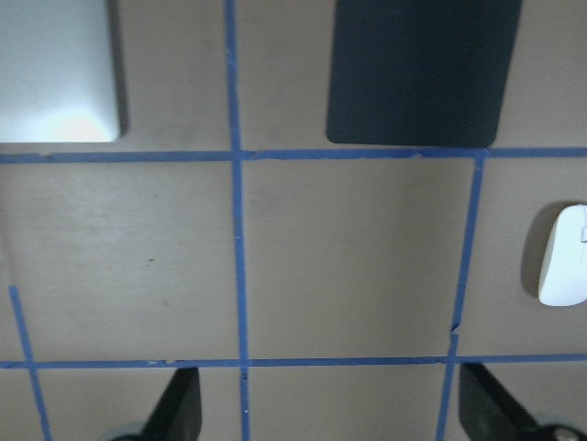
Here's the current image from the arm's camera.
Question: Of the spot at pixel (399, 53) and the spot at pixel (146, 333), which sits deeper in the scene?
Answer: the spot at pixel (146, 333)

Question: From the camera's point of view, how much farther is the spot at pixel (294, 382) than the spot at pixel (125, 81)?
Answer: ~108 mm

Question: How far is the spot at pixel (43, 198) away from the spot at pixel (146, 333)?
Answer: ~177 mm

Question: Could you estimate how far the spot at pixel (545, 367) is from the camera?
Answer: ~494 mm

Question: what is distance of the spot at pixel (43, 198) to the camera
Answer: ~426 mm

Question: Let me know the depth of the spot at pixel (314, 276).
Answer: ~455 mm

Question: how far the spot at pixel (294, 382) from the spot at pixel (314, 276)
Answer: ~139 mm

